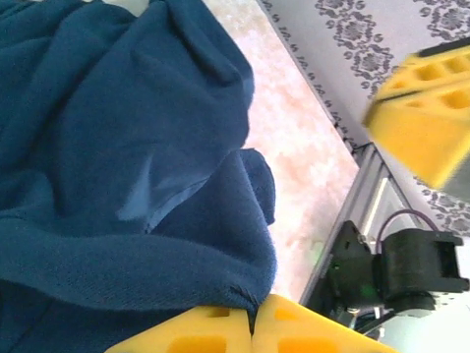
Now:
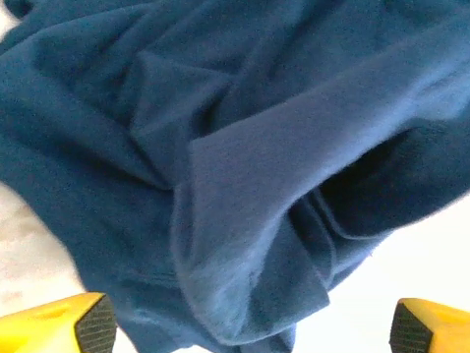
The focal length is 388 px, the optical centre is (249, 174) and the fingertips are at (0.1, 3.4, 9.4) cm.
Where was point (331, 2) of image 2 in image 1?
[77, 80]
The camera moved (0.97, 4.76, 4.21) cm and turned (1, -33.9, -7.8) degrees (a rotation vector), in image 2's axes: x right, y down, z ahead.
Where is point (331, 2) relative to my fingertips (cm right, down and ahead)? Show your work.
In image 1: (77, 80)
Lens distortion: small
With the camera's turn undone = (77, 80) rotated by (-1, 33.9, 7.8) degrees = (330, 87)
Parallax in y = 87 - 2 = 85 px
Pixels from centre = 87 - 174 = -87 px
Depth = (focal length × move down - pixels from centre × move ahead) / parallax = (388 × 4.76 - (-87) × 4.21) / 85 = (1846.88 - (-366.27)) / 85 = 2213.15 / 85 = 26.0 cm
Right of the camera ≈ 5.6 cm
Down from the camera ≈ -11.7 cm
From the fingertips = (right, down, depth) - fingertips = (5.6, -11.7, 26.0) - (0.1, 3.4, 9.4) = (5.5, -15.1, 16.6) cm
Would closing now pinch that exact spot? no
